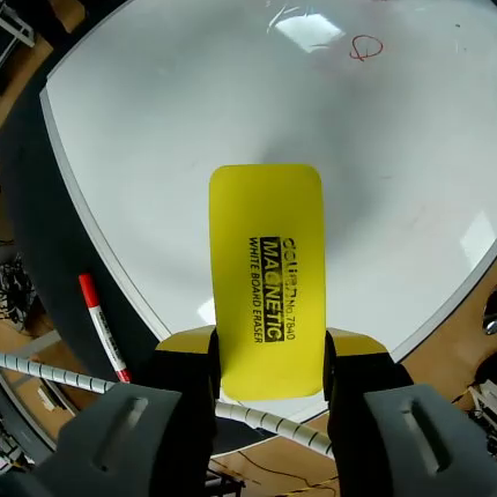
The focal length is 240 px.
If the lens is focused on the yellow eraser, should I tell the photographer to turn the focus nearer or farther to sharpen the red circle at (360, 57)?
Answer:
farther
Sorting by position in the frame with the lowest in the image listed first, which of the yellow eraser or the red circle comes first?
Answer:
the yellow eraser
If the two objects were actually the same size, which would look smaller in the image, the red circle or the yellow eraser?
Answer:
the red circle
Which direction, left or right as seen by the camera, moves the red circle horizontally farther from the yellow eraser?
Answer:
right
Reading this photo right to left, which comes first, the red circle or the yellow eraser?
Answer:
the red circle
